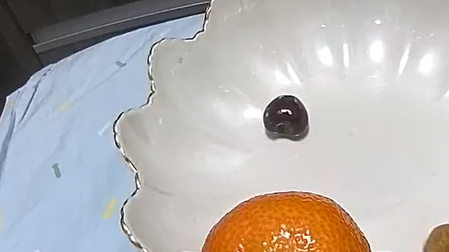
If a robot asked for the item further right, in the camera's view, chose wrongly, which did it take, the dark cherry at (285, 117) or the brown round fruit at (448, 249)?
The dark cherry
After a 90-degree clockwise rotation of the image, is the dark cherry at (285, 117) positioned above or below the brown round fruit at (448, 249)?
Above
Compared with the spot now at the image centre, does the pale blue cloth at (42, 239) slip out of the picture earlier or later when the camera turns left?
Later
